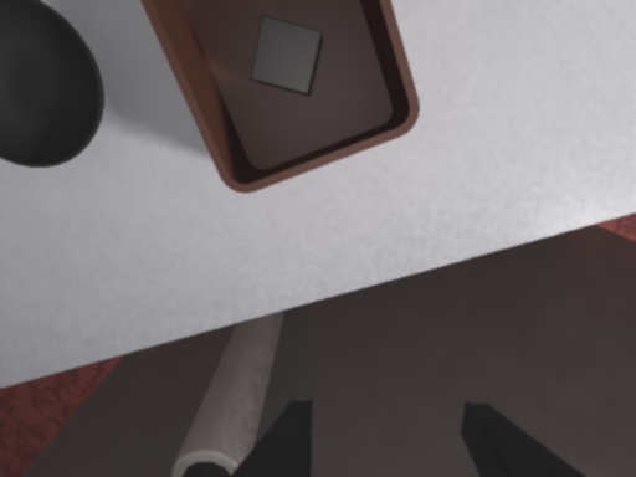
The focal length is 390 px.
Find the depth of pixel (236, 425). 50.8 cm.
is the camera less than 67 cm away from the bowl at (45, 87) yep
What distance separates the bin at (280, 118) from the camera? Its depth is about 35.6 cm.
